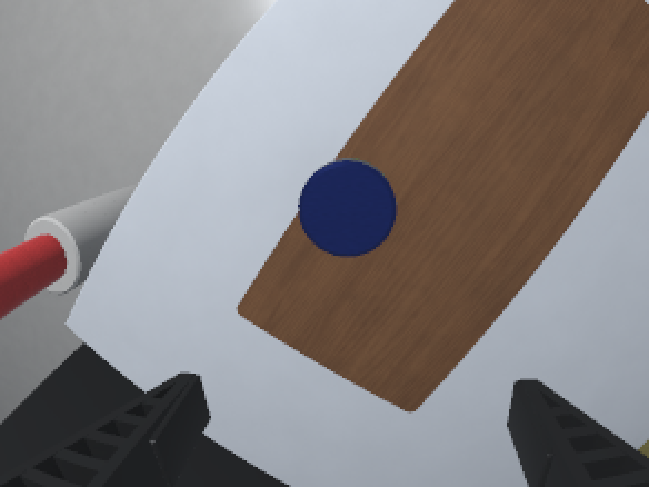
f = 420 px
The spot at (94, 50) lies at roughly 48.4 inches from the camera.
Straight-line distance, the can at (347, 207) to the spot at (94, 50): 53.6 inches.
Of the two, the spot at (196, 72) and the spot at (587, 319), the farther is the spot at (196, 72).
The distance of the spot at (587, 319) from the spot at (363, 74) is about 14.2 inches.
